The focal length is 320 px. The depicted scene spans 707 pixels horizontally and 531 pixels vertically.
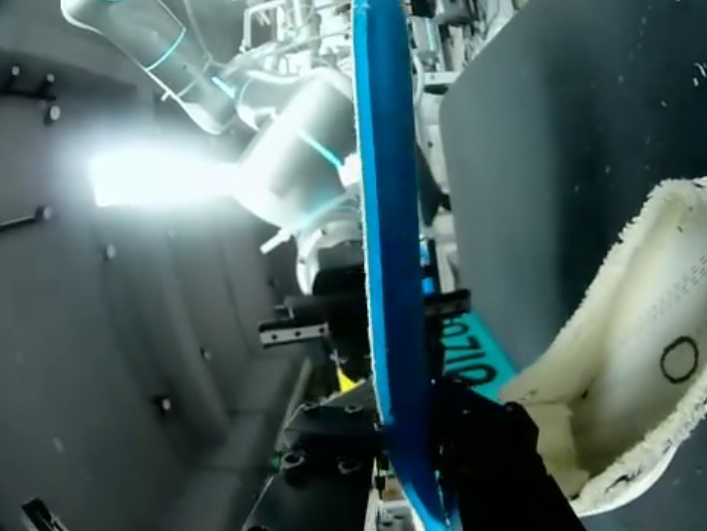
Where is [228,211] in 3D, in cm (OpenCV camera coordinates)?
(-202.4, -84.0, 481.2)

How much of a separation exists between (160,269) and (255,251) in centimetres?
296.5

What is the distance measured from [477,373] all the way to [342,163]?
316 millimetres

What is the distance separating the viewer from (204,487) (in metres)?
2.370

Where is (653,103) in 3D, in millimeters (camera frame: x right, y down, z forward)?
(140, -82, 89)

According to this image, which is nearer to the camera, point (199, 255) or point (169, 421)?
point (169, 421)

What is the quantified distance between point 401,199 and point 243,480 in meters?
3.524

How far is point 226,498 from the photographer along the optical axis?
229.0cm

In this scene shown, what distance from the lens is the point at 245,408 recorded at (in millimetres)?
3706

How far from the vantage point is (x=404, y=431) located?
0.273 ft

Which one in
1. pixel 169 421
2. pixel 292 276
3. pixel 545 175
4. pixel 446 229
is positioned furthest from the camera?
pixel 292 276

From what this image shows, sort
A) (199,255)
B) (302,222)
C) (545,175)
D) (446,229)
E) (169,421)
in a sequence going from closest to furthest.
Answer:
(545,175) → (302,222) → (446,229) → (169,421) → (199,255)

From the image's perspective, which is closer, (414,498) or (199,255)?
(414,498)

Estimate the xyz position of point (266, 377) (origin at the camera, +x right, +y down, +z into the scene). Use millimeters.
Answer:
(-1335, 1615, 4428)

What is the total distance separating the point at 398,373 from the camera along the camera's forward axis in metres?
0.082

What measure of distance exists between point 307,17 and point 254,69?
4.237ft

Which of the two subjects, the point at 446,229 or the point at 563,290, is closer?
the point at 563,290

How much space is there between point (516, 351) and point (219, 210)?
4808mm

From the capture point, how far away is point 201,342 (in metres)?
3.600

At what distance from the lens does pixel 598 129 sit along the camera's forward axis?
0.464 feet

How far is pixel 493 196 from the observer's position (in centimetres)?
36.4

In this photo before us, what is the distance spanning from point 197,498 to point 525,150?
11.501 feet

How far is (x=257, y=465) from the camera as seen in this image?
2.961 metres
